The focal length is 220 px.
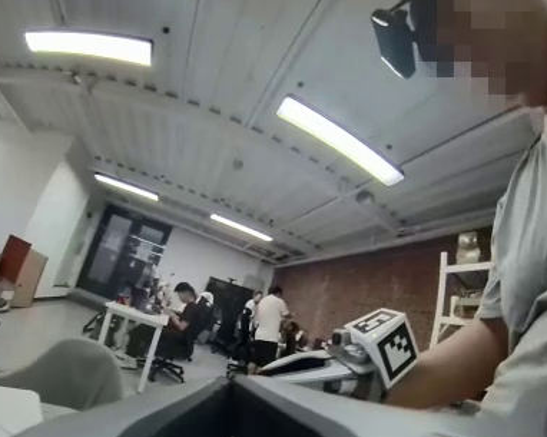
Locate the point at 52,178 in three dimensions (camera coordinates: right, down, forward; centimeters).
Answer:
(-316.3, -81.3, 226.8)

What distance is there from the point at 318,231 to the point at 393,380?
409.7 centimetres

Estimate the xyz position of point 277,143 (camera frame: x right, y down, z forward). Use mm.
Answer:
(52, -821, 2453)

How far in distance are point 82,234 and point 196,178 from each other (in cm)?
283.2

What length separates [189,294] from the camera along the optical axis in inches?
95.07

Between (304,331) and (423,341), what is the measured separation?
2270 millimetres

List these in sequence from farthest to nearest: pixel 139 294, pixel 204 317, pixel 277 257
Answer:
pixel 277 257, pixel 204 317, pixel 139 294

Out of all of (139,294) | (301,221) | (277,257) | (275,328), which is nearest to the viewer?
(139,294)

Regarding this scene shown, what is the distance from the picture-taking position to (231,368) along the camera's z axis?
3048 mm

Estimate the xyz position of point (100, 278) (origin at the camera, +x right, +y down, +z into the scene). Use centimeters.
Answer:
(-343.1, 107.1, 336.8)

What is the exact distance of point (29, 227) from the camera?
1.922 m

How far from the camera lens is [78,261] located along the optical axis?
132.80 inches

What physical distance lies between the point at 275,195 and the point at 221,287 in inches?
94.76

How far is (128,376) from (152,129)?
9.900 feet

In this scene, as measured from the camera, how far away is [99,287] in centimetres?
330.9

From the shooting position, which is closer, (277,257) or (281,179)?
(281,179)

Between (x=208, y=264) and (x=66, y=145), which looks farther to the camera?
(x=208, y=264)

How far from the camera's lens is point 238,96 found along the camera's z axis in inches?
79.86

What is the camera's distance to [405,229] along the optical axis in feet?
9.579

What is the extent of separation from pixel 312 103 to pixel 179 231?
141.96 inches

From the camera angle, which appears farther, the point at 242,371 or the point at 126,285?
the point at 242,371

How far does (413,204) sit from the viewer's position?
108.85 inches

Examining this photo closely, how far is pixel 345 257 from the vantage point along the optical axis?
154.17 inches
